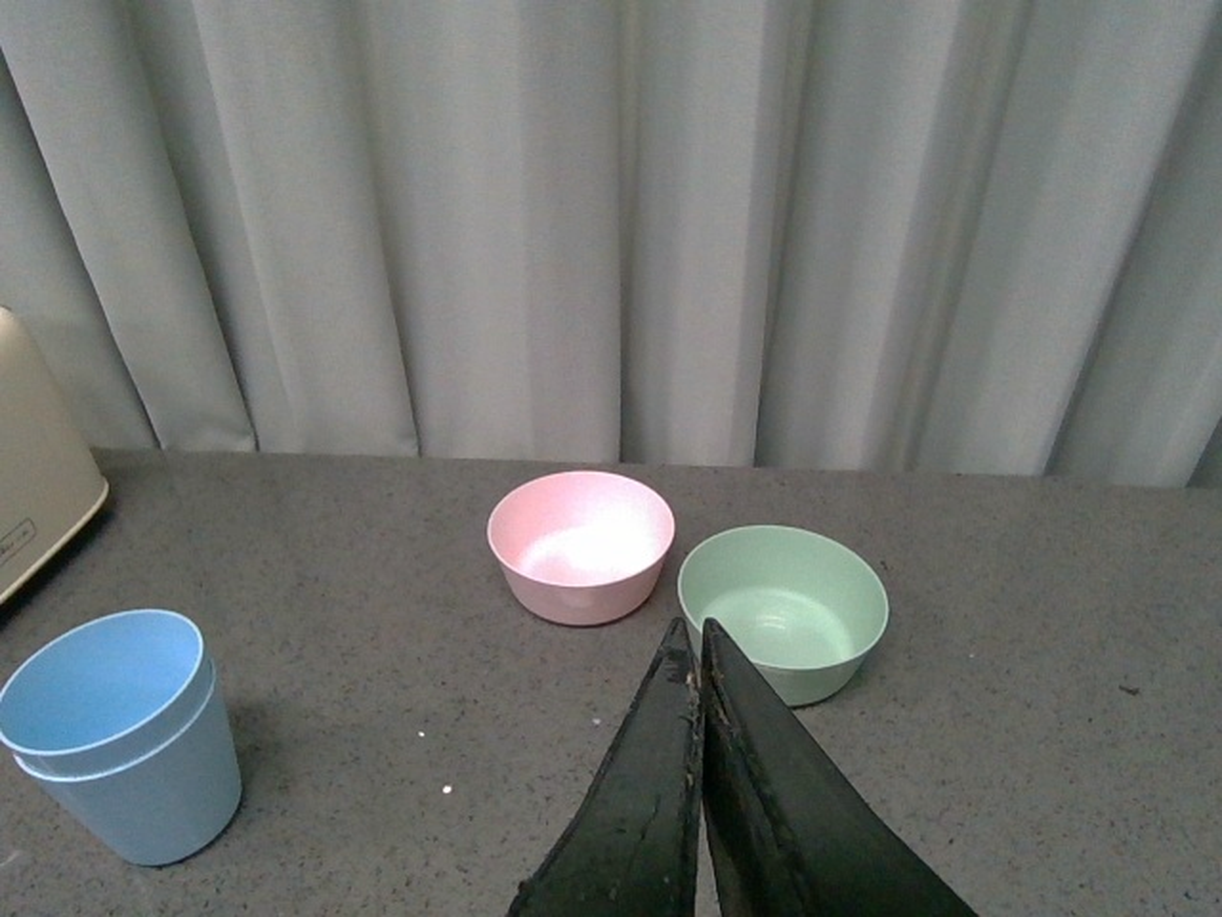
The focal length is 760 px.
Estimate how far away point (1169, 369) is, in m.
0.594
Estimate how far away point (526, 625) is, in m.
0.479
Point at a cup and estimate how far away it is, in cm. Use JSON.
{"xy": [111, 715], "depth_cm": 34.5}
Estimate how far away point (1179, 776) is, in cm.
38.8
